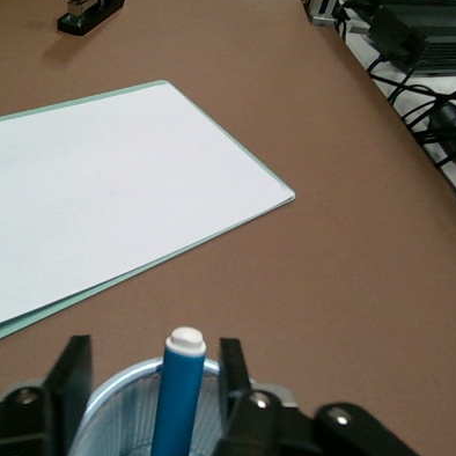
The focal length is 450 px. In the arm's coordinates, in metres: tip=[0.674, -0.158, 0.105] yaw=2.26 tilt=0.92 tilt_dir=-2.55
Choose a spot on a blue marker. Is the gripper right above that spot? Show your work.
Blue marker: at (178, 398)
Where the gripper would land: (154, 380)
Gap right in the image ≈ 0.008 m
Gap up in the image ≈ -0.013 m
Image right, in the arm's axes = (cos(yaw), sin(yaw)) = (cos(2.26), sin(2.26)) = (-0.636, 0.772)
Image up, in the arm's axes = (-sin(yaw), cos(yaw)) = (-0.772, -0.636)
Move = gap right · image right + gap up · image up = 0.008 · (-0.636, 0.772) + (-0.013) · (-0.772, -0.636) = (0.005, 0.014) m
New position = tip + move = (0.674, -0.158) + (0.005, 0.014) = (0.679, -0.144) m
Length of the move = √(0.005² + 0.014²) = 0.015 m
Lined up (within 0.02 m)? 0.015 < 0.02, so yes
